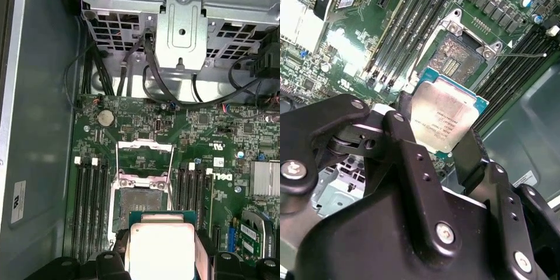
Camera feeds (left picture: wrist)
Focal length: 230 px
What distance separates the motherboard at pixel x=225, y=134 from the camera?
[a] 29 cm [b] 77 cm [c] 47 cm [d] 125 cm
[a] 29 cm
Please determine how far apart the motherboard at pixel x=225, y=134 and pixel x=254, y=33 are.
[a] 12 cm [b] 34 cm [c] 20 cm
[a] 12 cm
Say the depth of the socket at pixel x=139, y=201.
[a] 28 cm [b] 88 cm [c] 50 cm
[a] 28 cm
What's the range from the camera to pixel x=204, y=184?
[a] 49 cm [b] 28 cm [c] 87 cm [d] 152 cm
[b] 28 cm
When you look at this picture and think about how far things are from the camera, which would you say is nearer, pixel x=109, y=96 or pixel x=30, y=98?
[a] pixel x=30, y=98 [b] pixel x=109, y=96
[a] pixel x=30, y=98
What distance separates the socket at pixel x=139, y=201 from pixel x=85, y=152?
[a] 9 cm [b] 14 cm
[a] 9 cm
